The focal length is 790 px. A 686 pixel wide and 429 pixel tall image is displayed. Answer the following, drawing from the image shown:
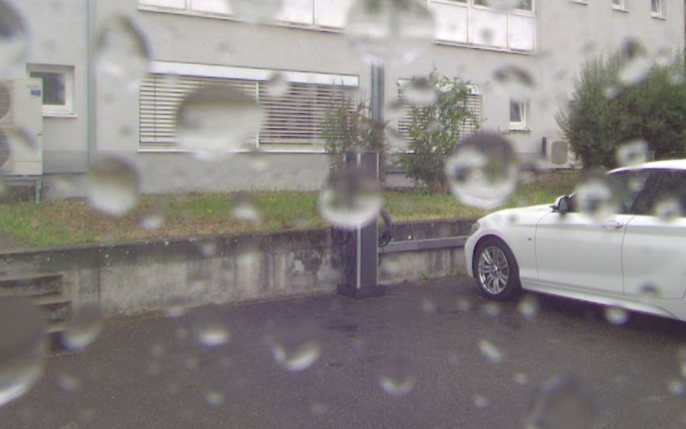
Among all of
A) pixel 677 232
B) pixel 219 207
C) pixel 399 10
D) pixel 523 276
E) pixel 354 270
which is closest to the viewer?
pixel 677 232

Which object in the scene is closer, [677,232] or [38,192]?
[677,232]

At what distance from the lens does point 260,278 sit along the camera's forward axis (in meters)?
8.08

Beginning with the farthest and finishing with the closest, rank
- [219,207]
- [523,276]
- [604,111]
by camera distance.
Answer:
[604,111], [219,207], [523,276]

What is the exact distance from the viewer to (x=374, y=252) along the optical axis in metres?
8.23

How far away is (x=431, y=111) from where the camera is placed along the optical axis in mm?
13831

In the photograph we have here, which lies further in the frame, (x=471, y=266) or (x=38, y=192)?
(x=38, y=192)

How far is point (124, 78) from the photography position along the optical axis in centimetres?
1272

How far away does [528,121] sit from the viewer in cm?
1794

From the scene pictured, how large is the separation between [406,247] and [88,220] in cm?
358

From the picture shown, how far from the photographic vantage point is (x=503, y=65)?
17294 mm

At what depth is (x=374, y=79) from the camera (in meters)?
15.3

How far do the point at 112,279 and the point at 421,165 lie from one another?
25.1 ft

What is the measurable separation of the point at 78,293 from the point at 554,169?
1290 centimetres

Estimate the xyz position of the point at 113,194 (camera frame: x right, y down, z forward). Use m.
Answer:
(-3.56, -0.32, 12.74)

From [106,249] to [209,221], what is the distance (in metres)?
1.98

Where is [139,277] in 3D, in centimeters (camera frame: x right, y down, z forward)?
(-181, 54, 737)

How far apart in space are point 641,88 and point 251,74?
6.91 metres

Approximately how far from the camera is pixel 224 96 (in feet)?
45.0

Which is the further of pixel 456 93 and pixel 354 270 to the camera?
pixel 456 93

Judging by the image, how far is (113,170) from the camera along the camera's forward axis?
12.7 metres

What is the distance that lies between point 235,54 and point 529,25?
7646 mm

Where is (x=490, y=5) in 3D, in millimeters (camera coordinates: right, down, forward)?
(3887, -5268, 20062)
